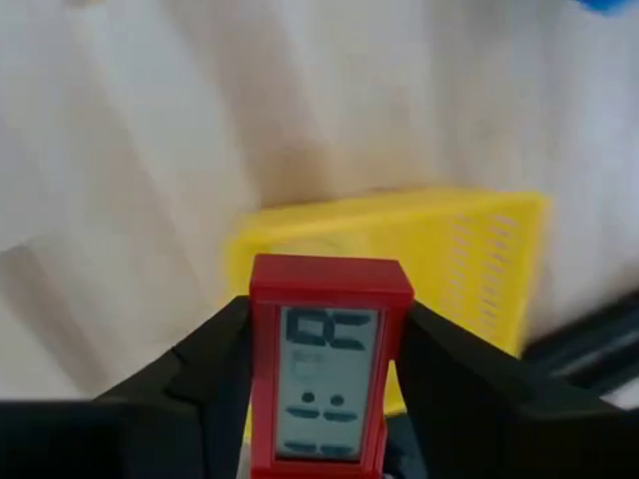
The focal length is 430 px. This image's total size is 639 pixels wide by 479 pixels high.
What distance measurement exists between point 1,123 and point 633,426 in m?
0.21

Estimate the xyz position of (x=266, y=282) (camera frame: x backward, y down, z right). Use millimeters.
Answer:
(-90, 9, -11)

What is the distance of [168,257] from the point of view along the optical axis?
215 mm

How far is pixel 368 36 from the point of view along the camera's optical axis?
21.1cm

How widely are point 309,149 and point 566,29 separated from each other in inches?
6.24

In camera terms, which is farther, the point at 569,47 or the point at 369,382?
the point at 569,47

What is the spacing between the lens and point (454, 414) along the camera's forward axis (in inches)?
2.97

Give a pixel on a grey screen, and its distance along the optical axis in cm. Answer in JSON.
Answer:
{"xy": [332, 362], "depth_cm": 9.8}

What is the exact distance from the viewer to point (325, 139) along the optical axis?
222 mm

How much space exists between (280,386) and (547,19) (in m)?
0.25

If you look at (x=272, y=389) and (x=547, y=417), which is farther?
(x=272, y=389)

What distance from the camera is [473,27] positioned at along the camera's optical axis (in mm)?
229

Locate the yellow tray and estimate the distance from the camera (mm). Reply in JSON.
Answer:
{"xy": [416, 246], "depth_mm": 262}

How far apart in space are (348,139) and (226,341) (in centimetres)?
16.7

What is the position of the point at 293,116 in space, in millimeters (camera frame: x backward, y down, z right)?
(-212, -60, -13)

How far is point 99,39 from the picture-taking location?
17.1 centimetres

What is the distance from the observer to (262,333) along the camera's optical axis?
0.09 m

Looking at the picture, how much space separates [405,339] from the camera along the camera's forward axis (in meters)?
0.10
